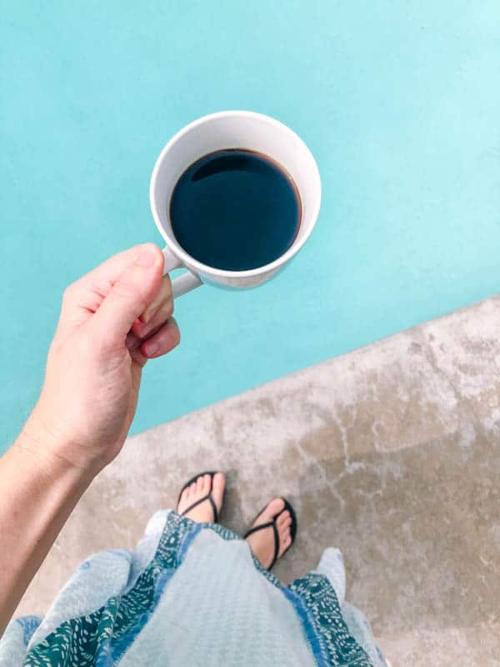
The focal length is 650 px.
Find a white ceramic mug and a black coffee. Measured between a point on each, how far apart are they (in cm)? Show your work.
White ceramic mug: pixel (222, 139), depth ≈ 35.1 cm
Black coffee: pixel (235, 210), depth ≈ 37.1 cm
Gap across the image ≈ 3.5 cm
Depth gap = 37.1 - 35.1 = 2.0 cm
Distance = √(gap across the image² + depth gap²) = √(3.5² + 2.0²) = 4.0 cm
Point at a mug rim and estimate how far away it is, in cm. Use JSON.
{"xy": [172, 239], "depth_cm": 32.6}
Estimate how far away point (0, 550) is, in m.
0.374
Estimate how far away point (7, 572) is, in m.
0.375
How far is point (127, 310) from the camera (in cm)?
34.5
